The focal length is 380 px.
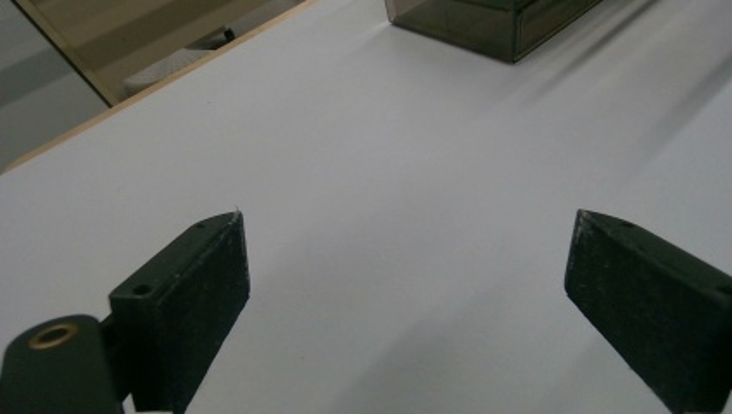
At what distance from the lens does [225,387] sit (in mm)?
156

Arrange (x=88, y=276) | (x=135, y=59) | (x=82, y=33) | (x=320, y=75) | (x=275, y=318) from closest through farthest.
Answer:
1. (x=275, y=318)
2. (x=88, y=276)
3. (x=320, y=75)
4. (x=82, y=33)
5. (x=135, y=59)

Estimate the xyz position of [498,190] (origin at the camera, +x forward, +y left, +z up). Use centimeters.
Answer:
(18.7, -6.6, 0.8)

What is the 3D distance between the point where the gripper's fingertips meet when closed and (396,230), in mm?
73

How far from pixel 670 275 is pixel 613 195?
120 millimetres

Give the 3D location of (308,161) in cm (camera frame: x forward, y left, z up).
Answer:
(23.7, 3.7, 2.9)

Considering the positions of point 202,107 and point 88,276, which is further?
point 202,107

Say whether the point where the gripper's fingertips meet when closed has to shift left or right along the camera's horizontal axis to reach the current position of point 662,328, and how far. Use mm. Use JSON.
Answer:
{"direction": "right", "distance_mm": 45}

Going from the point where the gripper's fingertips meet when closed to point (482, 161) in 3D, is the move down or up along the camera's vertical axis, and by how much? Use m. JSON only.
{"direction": "up", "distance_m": 0.032}

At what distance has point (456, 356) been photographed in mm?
141

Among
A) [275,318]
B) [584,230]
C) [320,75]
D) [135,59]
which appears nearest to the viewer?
[584,230]

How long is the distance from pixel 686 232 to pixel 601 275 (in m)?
0.103

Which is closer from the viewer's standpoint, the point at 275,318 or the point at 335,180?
the point at 275,318

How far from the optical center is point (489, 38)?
9.88 inches

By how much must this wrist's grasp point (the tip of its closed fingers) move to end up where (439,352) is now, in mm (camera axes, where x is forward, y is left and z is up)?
(30, -18, -49)

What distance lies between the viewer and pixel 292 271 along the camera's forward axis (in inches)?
7.30

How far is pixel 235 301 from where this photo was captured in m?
0.090

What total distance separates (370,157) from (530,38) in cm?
13.5

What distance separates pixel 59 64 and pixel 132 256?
1193mm

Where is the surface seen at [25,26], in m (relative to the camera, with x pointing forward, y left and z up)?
(0.976, 0.893, 0.472)

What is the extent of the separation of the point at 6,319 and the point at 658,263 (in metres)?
0.303

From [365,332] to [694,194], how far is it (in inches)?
6.02

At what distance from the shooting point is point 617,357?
0.128 m

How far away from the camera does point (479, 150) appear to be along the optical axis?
20.7cm

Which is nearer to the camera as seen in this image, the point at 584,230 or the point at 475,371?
the point at 584,230

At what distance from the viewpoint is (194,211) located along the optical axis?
9.19 inches

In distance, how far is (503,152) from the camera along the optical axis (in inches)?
7.95
